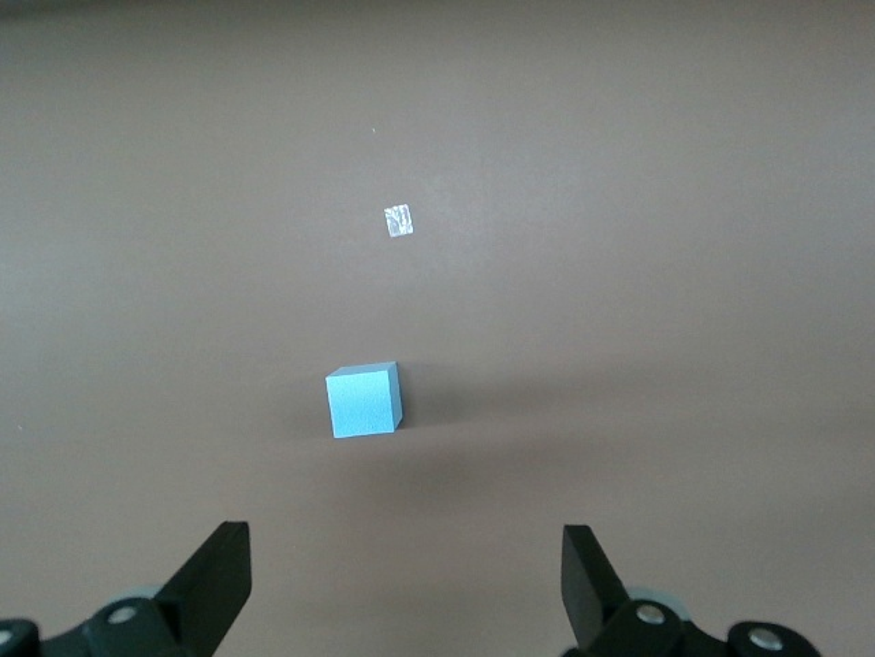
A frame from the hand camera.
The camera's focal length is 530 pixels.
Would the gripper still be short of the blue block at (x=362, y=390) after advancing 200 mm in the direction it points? yes
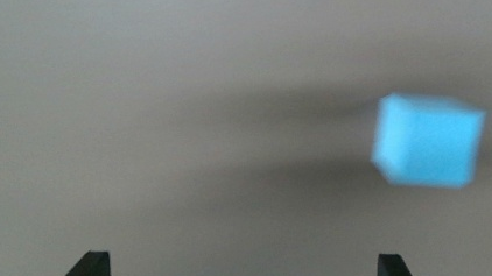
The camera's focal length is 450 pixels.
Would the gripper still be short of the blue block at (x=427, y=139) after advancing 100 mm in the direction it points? yes
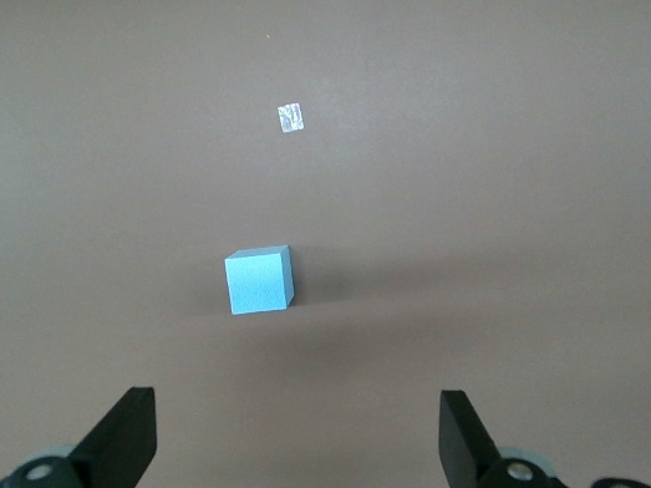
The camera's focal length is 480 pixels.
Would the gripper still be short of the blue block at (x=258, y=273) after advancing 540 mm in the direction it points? no
